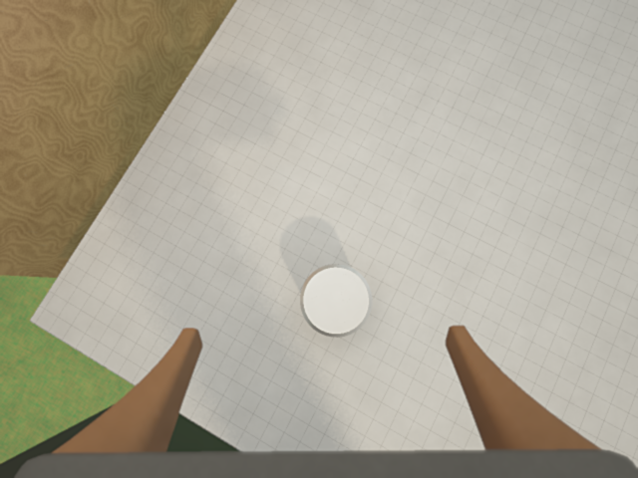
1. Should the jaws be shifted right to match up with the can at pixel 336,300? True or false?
true
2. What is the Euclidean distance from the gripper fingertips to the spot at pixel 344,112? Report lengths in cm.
My estimate: 43.2 cm.
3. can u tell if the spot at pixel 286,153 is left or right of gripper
Left, I think.
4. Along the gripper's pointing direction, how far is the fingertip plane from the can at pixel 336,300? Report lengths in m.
Close to 0.171 m.
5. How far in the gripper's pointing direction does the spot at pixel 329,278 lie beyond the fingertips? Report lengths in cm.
Approximately 18.6 cm.
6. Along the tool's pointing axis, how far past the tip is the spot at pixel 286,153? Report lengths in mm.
Around 390 mm to go.
